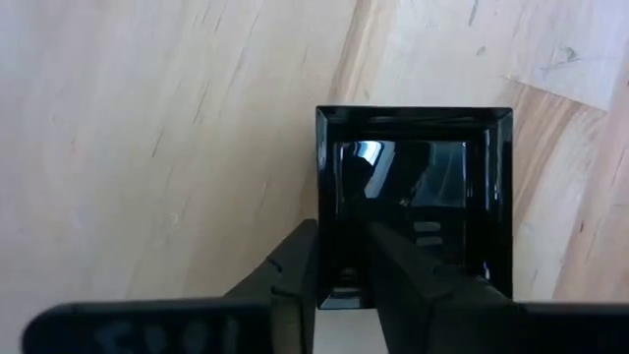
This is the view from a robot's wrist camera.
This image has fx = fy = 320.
> distance from camera to the surface at (305, 16)? No need to be exact. Say it as you would aloud.
One hundred nine millimetres
> please estimate depth for the square mini plate seen at (413, 187)
No need to be exact. Say it as you would aloud.
One hundred one millimetres
> Depth of the surface at (569, 233) from the viewer? No need to be exact. Say it as you would aloud.
One hundred sixteen millimetres
> Find the distance between the surface at (598, 27) and the camera. No need to be exact. Say it as you would aloud.
One hundred fifteen millimetres
> Please report the distance between the lens and the surface at (335, 146). No need to be exact. Say it as you would aloud.
Ninety-nine millimetres
